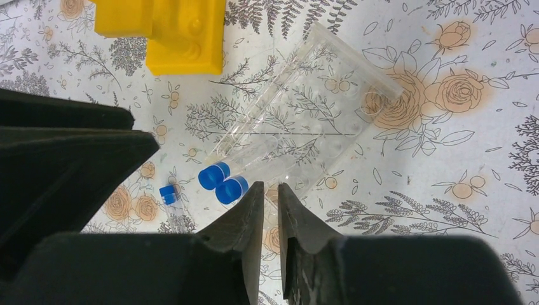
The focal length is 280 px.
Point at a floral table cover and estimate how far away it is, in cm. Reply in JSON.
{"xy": [435, 176], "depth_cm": 19.3}
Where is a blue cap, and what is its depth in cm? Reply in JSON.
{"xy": [232, 189], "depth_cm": 15.1}
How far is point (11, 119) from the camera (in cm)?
11.4
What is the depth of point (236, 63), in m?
0.244
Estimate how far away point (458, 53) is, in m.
0.186
